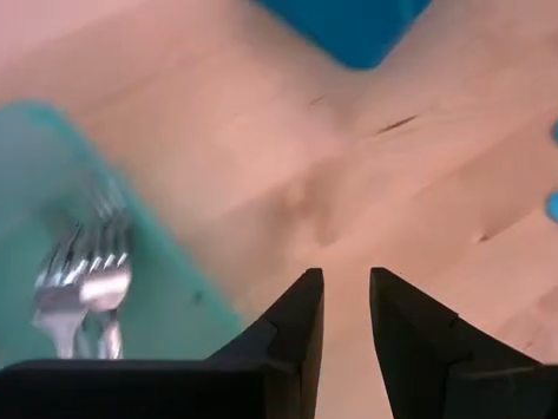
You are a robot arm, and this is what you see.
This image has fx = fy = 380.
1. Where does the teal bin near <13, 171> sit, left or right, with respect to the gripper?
I'm going with left.
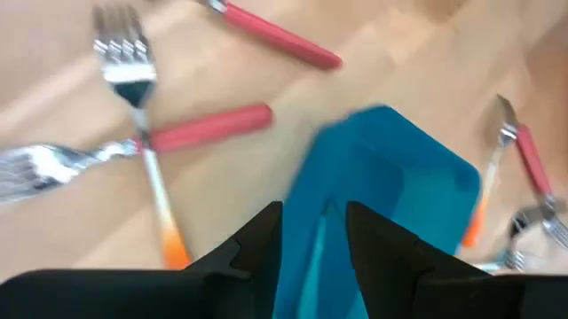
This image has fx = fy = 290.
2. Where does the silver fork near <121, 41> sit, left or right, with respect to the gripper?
I'm going with left.
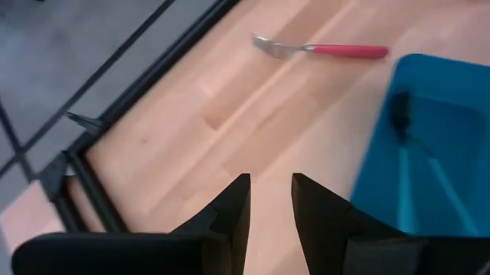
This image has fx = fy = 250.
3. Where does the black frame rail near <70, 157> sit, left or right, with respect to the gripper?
I'm going with left.
